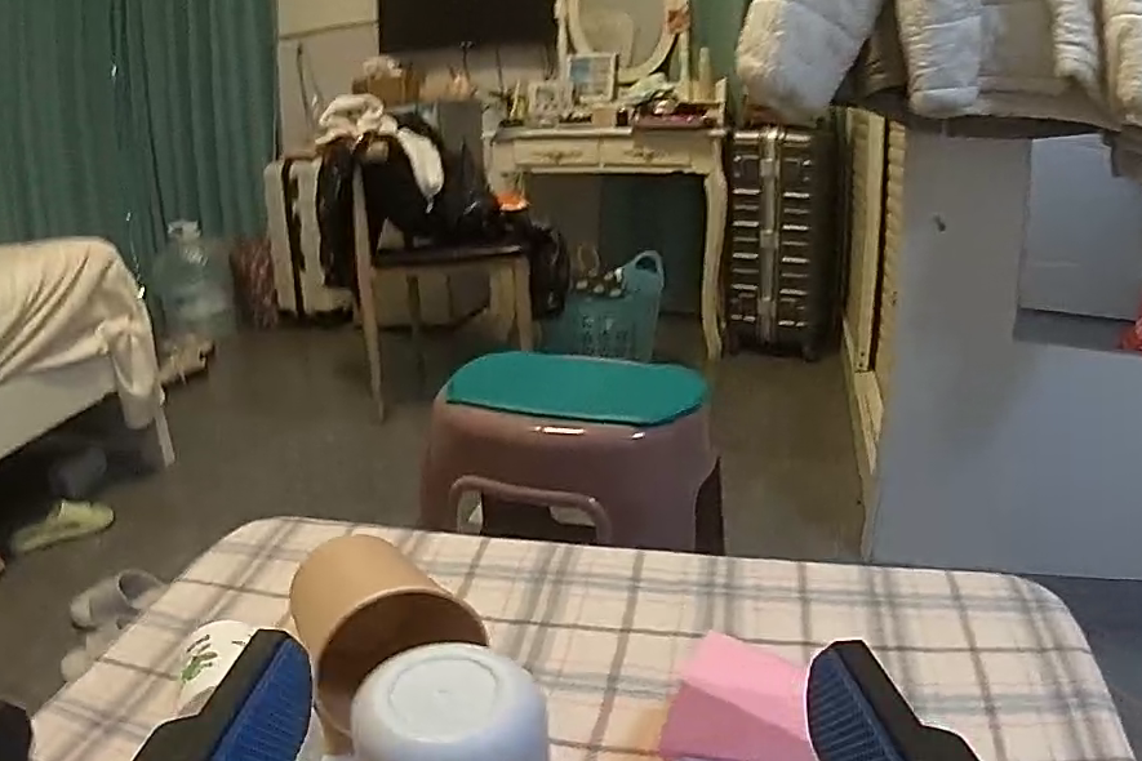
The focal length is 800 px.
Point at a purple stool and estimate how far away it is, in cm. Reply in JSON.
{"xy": [530, 431], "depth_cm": 85.3}
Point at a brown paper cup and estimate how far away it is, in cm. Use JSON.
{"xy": [343, 600], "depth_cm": 34.6}
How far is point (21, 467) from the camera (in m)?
1.696
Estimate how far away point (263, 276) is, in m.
2.919
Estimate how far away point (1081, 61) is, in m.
0.760
